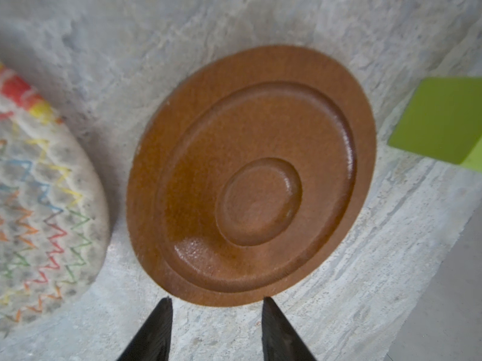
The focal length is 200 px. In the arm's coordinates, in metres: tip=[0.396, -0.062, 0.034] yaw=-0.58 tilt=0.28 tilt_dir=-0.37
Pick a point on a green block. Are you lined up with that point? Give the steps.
Green block: pixel (453, 122)
Where the gripper would land: (210, 291)
Offset right in the picture ≈ 0.098 m
Offset up in the picture ≈ 0.076 m
Picture right, in the arm's axes = (cos(yaw), sin(yaw)) = (cos(-0.58), sin(-0.58)) = (0.836, -0.548)
Picture up, in the arm's axes = (-sin(yaw), cos(yaw)) = (0.548, 0.836)
Move = offset right × picture right + offset up × picture up = 0.098 × (0.836, -0.548) + 0.076 × (0.548, 0.836) = (0.124, 0.010) m
Target = tip + move = (0.396, -0.062) + (0.124, 0.010) = (0.520, -0.052) m
Distance to move = √(0.124² + 0.010²) = 0.124 m
Lined up (within 0.02 m)? 0.124 ≥ 0.02, so no
